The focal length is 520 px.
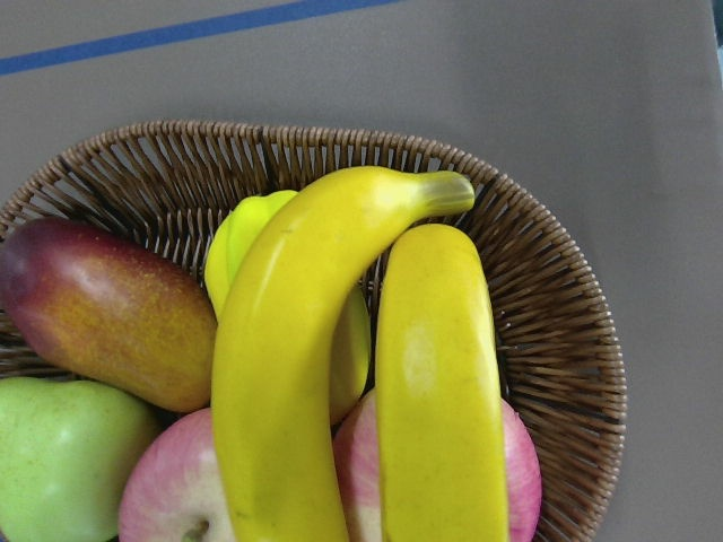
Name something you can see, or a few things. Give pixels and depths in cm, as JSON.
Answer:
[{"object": "basket", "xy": [565, 338], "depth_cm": 22.0}, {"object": "green pear", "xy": [57, 463], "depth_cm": 21.3}, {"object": "red-and-yellow mango", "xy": [109, 316], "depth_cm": 21.6}]

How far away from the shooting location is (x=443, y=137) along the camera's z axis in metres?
0.265

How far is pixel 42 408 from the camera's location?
0.732ft

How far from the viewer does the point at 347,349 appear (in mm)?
202

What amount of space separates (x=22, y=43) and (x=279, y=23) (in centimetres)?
15.8

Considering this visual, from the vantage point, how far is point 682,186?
0.808 ft

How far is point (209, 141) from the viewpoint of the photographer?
241mm

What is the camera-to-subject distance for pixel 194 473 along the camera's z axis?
0.623ft

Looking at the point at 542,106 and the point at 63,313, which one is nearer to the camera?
the point at 63,313

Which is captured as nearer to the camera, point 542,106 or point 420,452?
point 420,452

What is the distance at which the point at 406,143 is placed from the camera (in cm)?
22.0

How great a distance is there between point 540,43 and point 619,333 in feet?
0.483

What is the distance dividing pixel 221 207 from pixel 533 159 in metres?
0.159

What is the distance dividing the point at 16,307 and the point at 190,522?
11.7 centimetres

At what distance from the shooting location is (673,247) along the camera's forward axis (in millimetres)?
246

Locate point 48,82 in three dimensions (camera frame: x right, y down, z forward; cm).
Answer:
(-18.2, -10.8, 30.2)

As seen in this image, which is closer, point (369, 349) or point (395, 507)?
point (395, 507)

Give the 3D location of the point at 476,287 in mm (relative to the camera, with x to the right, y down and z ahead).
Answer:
(32, 5, 147)
